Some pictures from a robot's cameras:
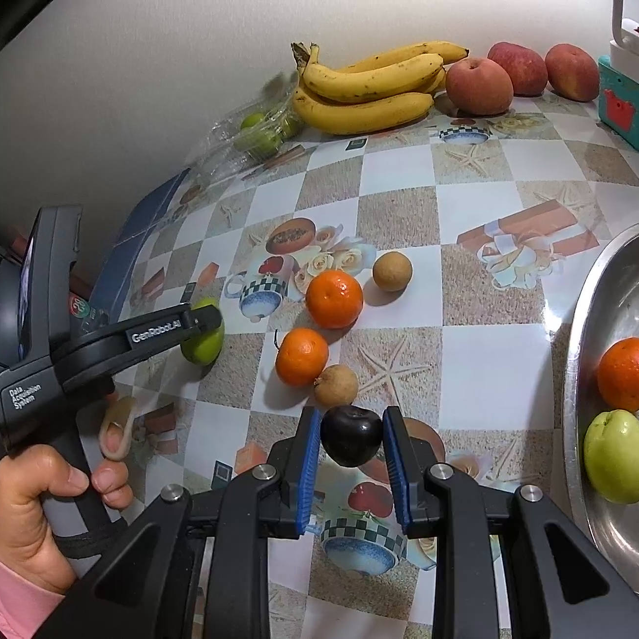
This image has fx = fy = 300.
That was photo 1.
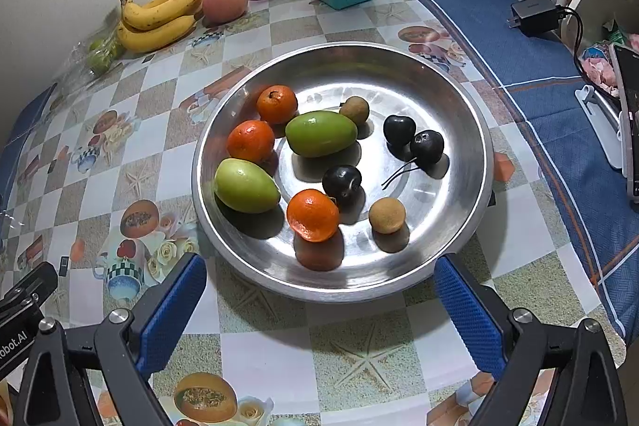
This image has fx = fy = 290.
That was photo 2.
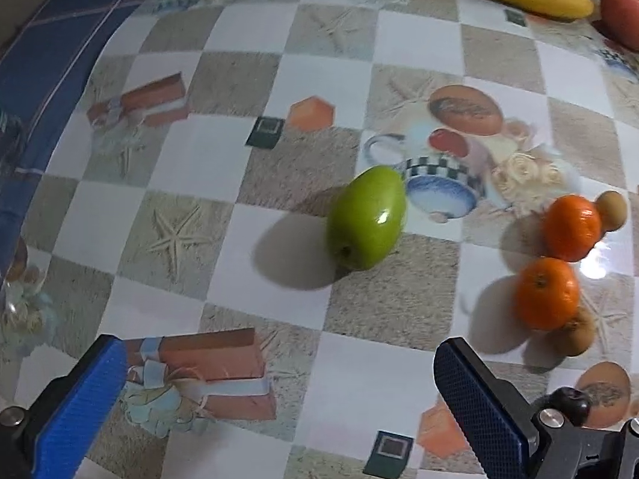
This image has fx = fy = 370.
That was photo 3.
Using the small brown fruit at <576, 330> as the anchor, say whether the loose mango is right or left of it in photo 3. left
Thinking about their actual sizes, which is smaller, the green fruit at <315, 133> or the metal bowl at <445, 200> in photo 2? the green fruit
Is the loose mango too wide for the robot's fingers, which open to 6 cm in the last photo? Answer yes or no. no
